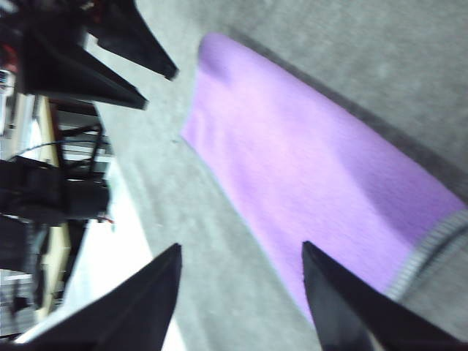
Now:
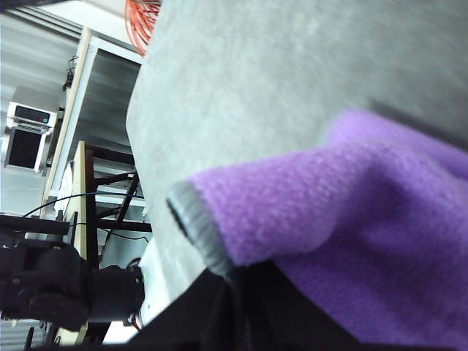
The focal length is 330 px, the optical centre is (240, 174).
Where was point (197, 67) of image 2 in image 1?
hidden
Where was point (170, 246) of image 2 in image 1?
[127, 156]
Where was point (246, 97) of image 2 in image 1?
[168, 35]
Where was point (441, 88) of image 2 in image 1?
[251, 19]
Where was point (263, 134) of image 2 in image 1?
[178, 60]
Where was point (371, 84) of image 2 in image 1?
[226, 20]
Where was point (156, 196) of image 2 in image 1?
[114, 124]
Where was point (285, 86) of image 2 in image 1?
[189, 25]
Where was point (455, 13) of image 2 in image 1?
out of view
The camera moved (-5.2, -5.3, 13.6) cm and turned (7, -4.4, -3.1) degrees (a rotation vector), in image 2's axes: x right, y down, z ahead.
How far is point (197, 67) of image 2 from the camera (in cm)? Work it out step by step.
Match in image 1: hidden, so can't triangulate
Estimated depth ≈ 39.7 cm
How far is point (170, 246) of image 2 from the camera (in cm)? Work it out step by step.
Match in image 1: (127, 156)
Lens distortion: small
Without the rotation = (127, 156) rotated by (-7, 4.4, 3.1) degrees = (155, 191)
Parallax in y = 191 - 246 = -55 px
Pixels from centre = 191 - 174 = 17 px
Depth = (focal length * move down - pixels from centre * move ahead) / parallax = (330 * (-5.3) - 17 * 13.6) / (-55) = (-1749 - 231.2) / (-55) = -1980.2 / (-55) = 36.0 cm
